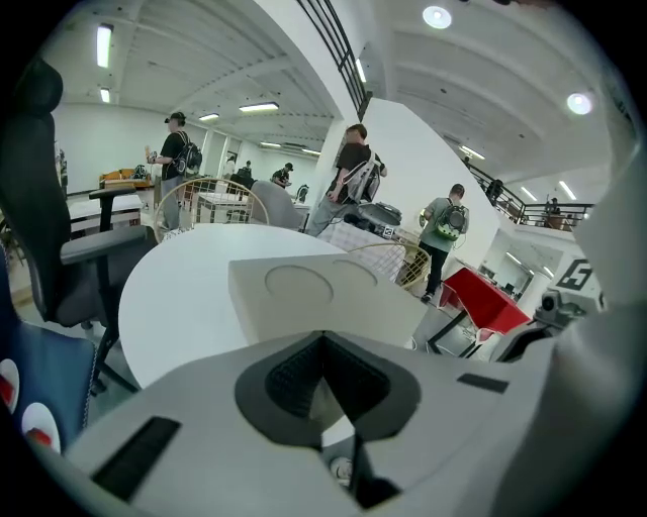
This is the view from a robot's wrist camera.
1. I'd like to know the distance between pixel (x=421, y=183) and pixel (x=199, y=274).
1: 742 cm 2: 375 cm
2
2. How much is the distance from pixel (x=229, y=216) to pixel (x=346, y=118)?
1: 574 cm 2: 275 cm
2
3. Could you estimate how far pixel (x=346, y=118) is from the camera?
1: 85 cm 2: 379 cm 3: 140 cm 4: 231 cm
4
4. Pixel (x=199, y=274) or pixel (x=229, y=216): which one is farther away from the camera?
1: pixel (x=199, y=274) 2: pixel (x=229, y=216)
2
